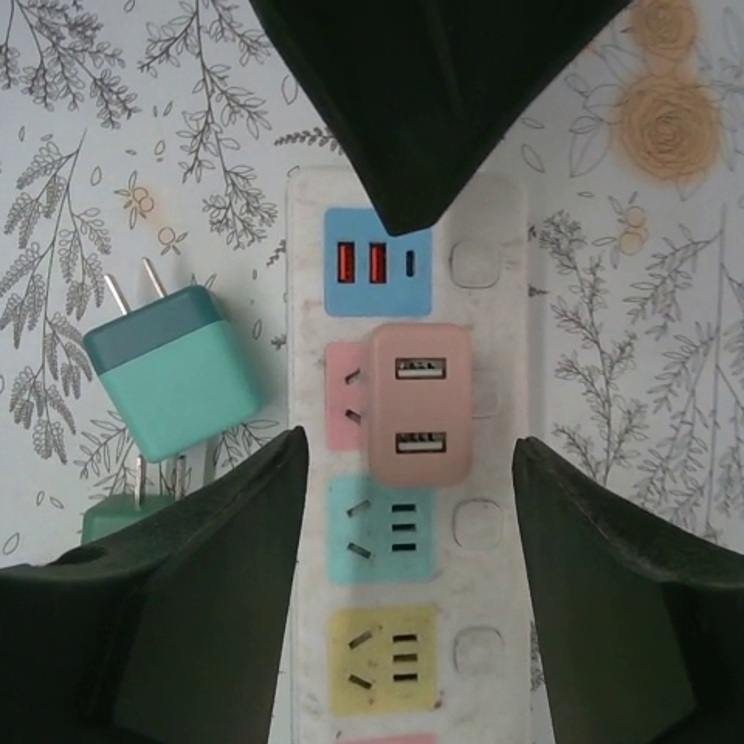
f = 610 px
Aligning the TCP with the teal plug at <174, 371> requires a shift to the left.
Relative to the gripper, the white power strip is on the right.
